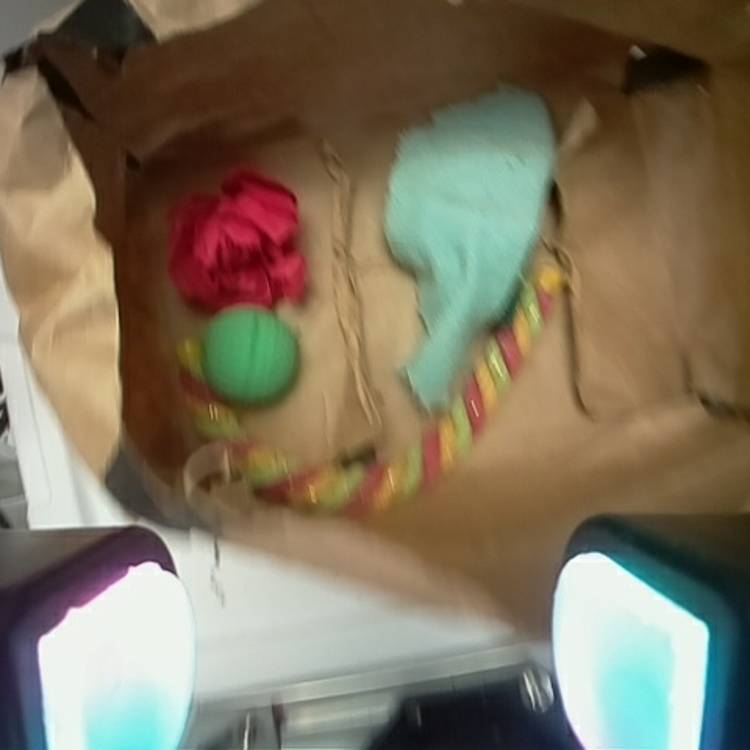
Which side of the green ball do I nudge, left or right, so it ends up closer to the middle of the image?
Left
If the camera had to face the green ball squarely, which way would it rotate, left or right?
Left
